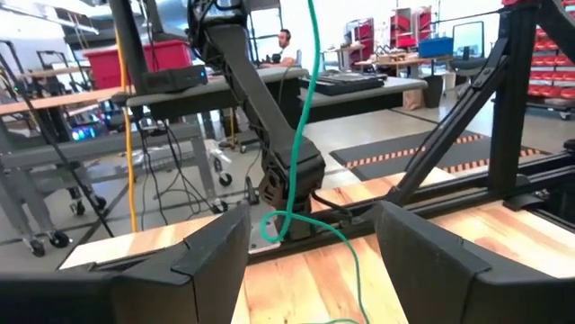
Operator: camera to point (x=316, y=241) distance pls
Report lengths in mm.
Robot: around 446 millimeters
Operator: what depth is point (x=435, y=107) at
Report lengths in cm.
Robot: around 407.9 centimeters
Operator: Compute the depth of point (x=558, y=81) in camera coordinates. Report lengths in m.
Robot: around 2.870 meters
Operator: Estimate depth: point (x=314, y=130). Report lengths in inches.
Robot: around 151.8 inches
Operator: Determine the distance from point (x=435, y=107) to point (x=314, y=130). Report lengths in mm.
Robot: around 1782 millimeters
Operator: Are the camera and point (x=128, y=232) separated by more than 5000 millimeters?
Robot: nope
